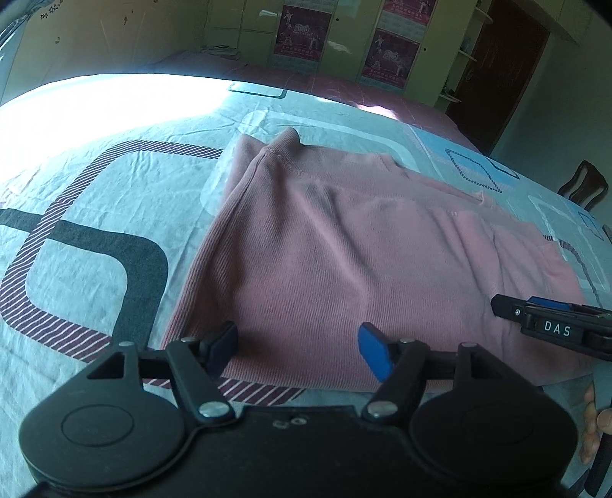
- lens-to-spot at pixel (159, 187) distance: 24 centimetres
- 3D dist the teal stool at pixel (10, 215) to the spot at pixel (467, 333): not found
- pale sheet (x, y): (95, 214)
